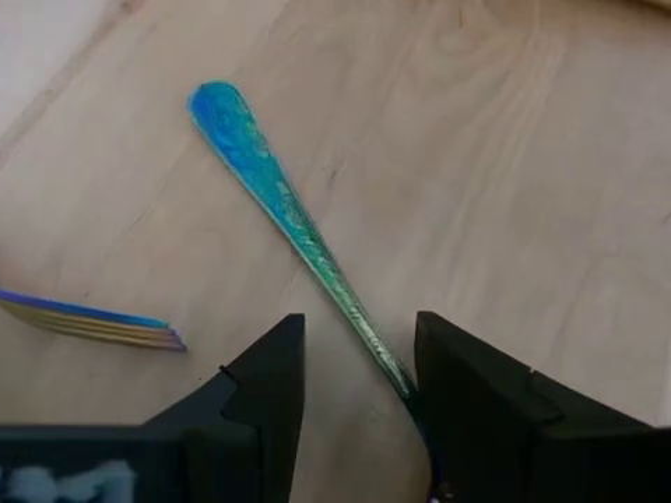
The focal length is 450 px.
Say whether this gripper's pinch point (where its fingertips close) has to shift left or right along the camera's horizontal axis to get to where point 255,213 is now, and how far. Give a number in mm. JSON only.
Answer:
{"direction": "left", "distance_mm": 28}

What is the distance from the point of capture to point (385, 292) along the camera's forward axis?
11.7 centimetres

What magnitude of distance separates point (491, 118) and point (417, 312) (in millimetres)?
71

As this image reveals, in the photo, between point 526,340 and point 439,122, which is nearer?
point 526,340

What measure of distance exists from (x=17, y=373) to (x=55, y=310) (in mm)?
19

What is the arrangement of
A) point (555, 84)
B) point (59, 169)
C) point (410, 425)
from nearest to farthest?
point (410, 425) < point (59, 169) < point (555, 84)

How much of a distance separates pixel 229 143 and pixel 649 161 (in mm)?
124

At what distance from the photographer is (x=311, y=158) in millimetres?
132

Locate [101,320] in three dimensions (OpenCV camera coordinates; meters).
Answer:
(-0.054, 0.016, 0.102)

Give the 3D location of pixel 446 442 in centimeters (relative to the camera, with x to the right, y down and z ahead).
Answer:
(2.1, 3.6, 8.7)

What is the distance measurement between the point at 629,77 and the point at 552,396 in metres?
0.13

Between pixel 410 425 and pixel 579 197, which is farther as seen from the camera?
pixel 579 197

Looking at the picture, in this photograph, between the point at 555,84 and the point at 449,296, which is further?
the point at 555,84

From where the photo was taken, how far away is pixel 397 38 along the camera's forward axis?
153 mm

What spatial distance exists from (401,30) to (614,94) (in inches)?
2.81

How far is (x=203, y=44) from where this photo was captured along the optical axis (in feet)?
0.48

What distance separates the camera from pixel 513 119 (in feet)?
0.46

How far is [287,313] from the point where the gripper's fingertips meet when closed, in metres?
0.02

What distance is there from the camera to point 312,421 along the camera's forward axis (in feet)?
0.34

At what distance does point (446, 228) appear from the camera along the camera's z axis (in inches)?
4.92

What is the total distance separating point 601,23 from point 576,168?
0.06 meters

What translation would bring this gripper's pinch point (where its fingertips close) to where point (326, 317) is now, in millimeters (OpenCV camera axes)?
(-8, -3, 4)

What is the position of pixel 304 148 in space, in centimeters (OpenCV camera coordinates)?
(-0.9, -3.0, 13.3)

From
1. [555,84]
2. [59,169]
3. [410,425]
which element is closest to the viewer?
[410,425]

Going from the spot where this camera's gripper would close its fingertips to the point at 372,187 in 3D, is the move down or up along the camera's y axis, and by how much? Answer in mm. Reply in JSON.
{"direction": "up", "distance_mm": 37}

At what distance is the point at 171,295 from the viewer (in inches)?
4.45

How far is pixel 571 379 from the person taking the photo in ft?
0.36
